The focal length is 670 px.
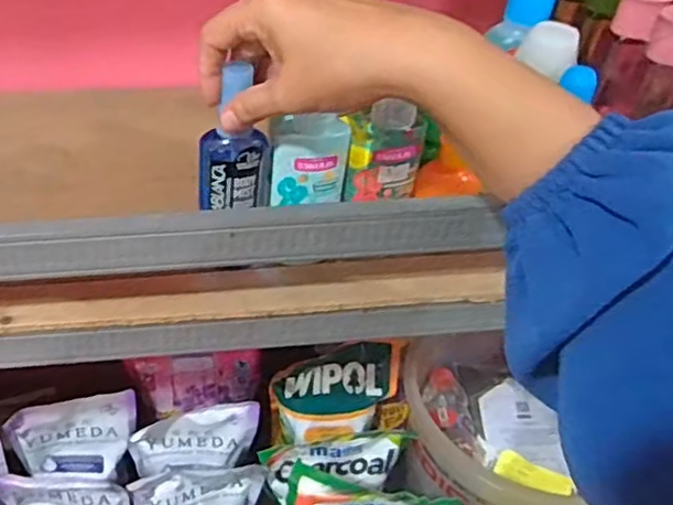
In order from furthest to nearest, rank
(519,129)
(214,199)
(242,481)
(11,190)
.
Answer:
(242,481) > (11,190) > (214,199) > (519,129)

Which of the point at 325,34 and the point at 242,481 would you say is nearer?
the point at 325,34

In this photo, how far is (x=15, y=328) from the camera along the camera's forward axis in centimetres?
39.9

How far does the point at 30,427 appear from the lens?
63.3cm

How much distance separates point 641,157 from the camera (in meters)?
0.299

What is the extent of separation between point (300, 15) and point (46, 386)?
0.703 metres

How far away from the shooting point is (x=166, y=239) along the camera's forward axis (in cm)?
37.5

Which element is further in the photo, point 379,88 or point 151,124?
point 151,124

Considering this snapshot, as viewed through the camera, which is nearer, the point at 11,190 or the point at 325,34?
the point at 325,34

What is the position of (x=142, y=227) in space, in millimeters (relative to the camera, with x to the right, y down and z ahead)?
(-111, -14, 370)

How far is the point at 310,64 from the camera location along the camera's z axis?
1.088ft

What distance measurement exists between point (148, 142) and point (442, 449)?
16.04 inches

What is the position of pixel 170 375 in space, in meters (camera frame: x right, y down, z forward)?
(-0.184, 0.134, 0.711)

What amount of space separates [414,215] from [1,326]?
0.263 meters

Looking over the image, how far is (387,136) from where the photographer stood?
448 millimetres

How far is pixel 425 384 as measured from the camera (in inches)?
31.90

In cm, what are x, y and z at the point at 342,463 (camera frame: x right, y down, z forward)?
(0.1, 21.1, 67.6)

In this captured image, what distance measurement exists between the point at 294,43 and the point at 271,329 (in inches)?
7.70

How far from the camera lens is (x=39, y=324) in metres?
0.403

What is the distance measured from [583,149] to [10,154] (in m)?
0.435

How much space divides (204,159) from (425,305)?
0.587ft

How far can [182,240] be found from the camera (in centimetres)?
37.7

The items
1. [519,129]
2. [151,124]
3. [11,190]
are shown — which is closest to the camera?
[519,129]
